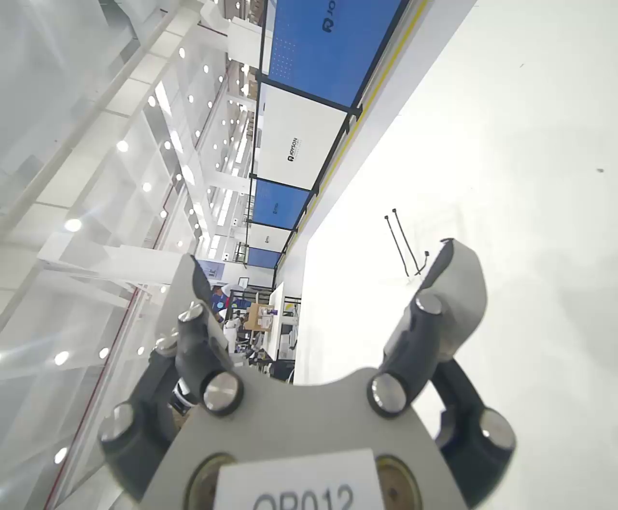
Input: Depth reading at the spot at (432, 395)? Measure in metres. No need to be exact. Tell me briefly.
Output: In this image, the depth of the spot at (432, 395) is roughly 0.2m.
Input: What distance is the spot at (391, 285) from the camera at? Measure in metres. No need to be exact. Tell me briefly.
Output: The estimated depth of the spot at (391, 285) from the camera is 0.3m.
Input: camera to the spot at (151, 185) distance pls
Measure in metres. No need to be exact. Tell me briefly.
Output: The spot at (151, 185) is at a depth of 4.5m.
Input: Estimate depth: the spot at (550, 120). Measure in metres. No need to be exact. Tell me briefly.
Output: The spot at (550, 120) lies at roughly 0.2m from the camera.
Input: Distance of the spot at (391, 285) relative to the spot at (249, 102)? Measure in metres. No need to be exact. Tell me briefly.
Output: The distance of the spot at (249, 102) from the spot at (391, 285) is about 6.5m.
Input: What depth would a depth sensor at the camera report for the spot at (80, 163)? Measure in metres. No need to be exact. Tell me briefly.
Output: The spot at (80, 163) lies at roughly 2.9m from the camera.
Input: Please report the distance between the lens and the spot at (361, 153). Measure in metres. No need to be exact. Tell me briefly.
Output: The range from the camera to the spot at (361, 153) is 2.1m.
